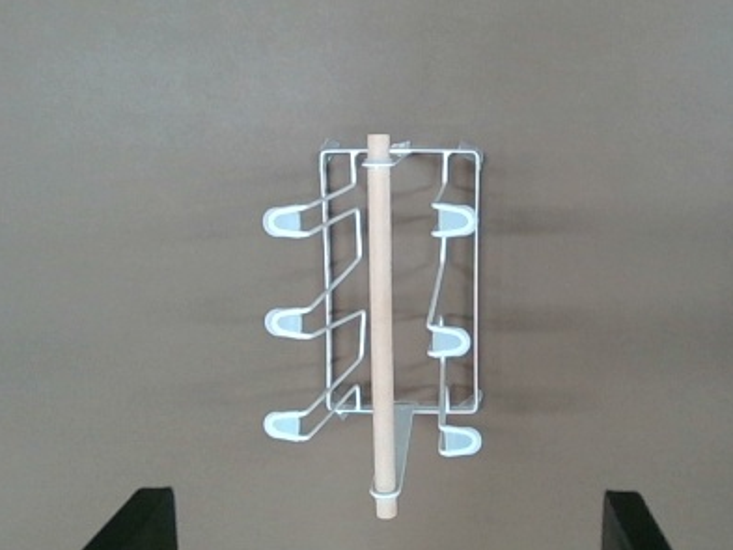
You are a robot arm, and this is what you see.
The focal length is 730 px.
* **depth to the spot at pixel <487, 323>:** 624 mm.
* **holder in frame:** True.
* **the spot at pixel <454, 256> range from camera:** 616 mm.
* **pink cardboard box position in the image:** No pink cardboard box in this image.
